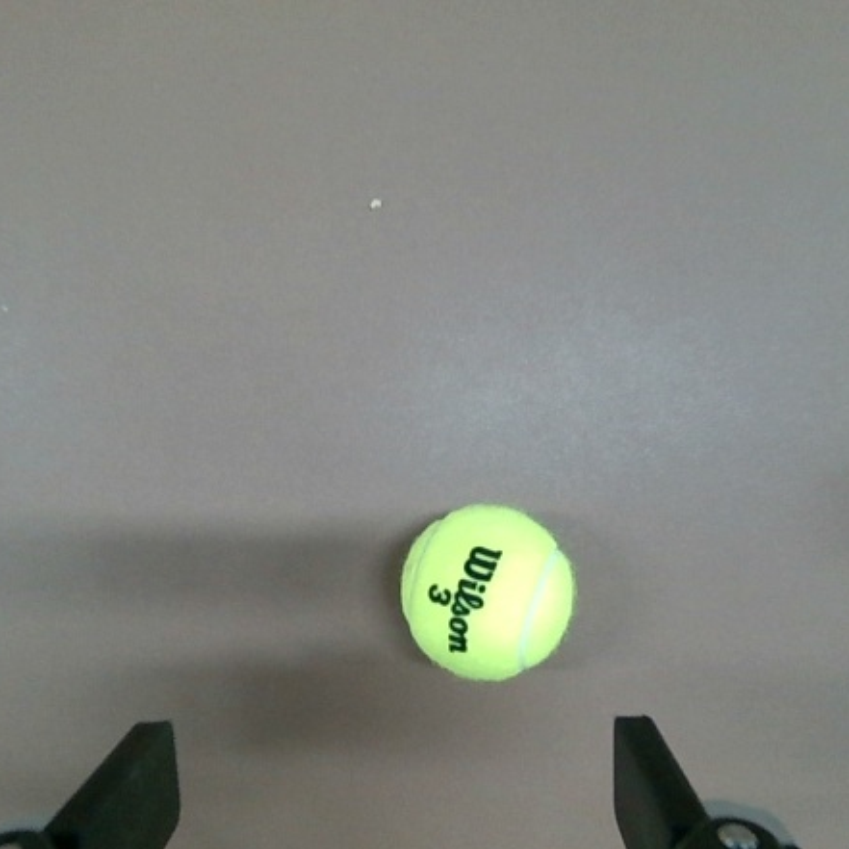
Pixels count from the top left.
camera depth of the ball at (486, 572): 27.2 cm
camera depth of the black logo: 27.1 cm
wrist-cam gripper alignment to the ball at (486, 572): 2.7 cm right, then 0.8 cm up
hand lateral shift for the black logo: 1.8 cm right
